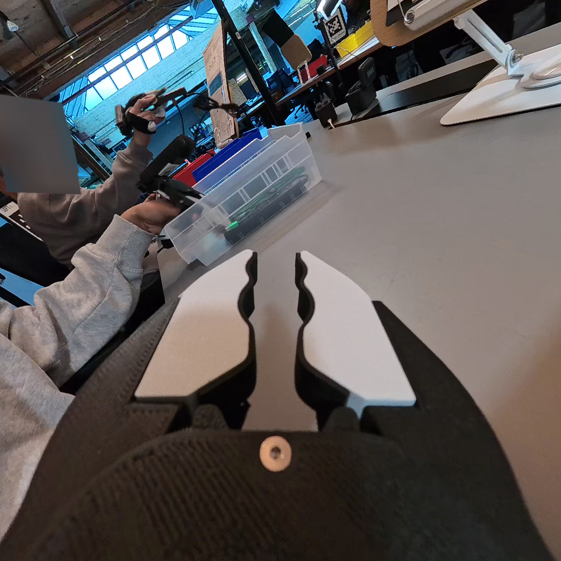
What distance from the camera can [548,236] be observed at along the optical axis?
18.3 centimetres

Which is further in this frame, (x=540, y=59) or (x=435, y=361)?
(x=540, y=59)

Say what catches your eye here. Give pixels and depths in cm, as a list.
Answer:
- grey table (442, 226): 24.3 cm
- bin (245, 191): 43.7 cm

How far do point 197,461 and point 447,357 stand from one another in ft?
0.536

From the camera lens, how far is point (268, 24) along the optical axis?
221.3 centimetres

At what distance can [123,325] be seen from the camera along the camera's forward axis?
0.460m

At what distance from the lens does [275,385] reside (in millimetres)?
221

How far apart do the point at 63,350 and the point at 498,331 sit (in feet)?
1.706

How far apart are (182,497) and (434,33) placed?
7.443 feet

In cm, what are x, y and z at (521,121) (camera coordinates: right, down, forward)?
(26.1, -17.4, 28.7)

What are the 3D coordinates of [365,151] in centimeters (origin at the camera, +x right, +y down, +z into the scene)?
(14.9, -22.8, 46.4)

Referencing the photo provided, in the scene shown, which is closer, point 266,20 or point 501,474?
point 501,474

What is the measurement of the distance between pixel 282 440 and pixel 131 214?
507mm

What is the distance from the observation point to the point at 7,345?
31.9 centimetres

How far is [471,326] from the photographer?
17.1 cm

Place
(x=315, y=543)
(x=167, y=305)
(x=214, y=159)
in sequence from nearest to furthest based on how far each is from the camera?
(x=315, y=543), (x=167, y=305), (x=214, y=159)

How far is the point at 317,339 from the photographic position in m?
0.081

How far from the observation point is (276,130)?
1.686 feet
